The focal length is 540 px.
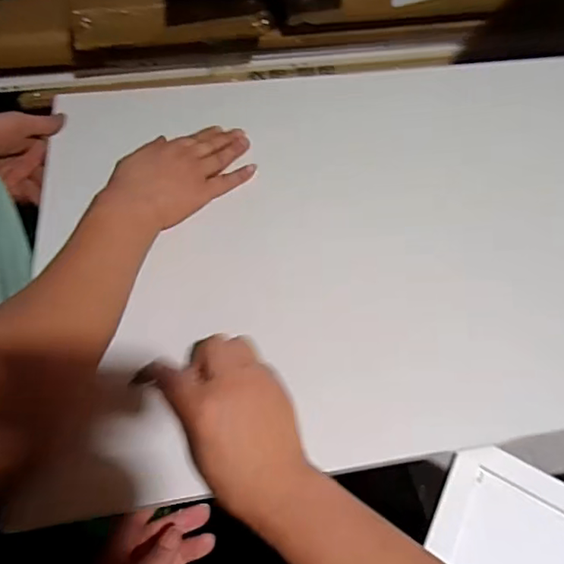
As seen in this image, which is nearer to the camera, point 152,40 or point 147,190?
point 147,190

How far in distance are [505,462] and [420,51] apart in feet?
3.755

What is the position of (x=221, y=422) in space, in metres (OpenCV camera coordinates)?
(-0.039, 0.092, 0.369)

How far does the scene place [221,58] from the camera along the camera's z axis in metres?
1.304

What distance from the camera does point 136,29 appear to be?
3.730 ft

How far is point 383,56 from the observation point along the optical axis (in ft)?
4.332

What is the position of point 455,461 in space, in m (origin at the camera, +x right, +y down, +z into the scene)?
(0.142, 0.146, 0.449)

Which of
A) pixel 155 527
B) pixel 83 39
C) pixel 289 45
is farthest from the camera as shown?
pixel 289 45

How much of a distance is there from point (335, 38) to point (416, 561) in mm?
1197

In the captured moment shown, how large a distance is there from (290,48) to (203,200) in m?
0.908

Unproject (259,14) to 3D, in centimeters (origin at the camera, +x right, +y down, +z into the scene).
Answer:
(-4.9, -59.4, 115.0)

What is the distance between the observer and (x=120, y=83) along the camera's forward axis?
1360 millimetres

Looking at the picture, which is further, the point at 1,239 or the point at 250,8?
the point at 250,8

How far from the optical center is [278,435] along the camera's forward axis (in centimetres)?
37.5

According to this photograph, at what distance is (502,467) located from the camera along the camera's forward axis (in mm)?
454

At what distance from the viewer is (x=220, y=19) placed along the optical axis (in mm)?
1147

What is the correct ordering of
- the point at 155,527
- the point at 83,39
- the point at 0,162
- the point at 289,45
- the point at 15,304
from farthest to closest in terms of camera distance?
the point at 289,45, the point at 83,39, the point at 0,162, the point at 155,527, the point at 15,304

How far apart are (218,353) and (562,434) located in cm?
46.5

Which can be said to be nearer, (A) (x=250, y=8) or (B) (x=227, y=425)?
(B) (x=227, y=425)

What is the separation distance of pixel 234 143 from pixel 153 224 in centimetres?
13.6

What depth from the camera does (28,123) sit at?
1.787 ft

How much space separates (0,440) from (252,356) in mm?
162

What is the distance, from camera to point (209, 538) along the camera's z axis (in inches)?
16.58
